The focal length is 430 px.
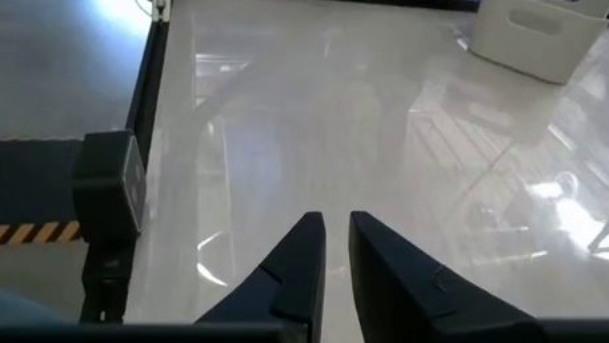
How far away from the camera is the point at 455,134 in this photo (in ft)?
1.277

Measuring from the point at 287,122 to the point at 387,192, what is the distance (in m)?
0.107

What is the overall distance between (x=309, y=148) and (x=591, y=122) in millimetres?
309

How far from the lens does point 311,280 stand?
0.232ft

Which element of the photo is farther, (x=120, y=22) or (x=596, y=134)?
(x=120, y=22)

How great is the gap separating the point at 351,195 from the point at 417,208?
4.8 cm

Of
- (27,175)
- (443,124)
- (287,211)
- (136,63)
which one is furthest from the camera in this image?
(136,63)

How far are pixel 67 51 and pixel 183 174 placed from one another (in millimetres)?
1962

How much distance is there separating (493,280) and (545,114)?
0.833ft

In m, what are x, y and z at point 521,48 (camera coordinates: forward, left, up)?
(0.501, -0.252, 0.142)

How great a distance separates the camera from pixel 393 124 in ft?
1.270

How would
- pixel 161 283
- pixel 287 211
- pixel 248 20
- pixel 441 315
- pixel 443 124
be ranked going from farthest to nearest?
pixel 248 20 > pixel 443 124 > pixel 287 211 > pixel 161 283 > pixel 441 315

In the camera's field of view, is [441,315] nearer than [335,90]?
Yes

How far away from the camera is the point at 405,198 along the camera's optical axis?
1.029 ft

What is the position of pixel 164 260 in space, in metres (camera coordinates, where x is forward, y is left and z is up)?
(0.245, 0.078, -0.050)

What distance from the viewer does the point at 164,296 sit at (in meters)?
0.228

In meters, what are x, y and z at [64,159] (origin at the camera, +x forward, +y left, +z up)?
(1.406, 0.773, 0.039)

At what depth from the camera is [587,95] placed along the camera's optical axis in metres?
0.495

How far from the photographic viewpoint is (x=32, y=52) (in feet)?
6.146

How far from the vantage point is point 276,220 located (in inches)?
11.02

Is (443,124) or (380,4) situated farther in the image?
(380,4)

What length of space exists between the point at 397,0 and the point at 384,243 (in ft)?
2.060

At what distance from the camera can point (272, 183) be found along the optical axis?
307 mm
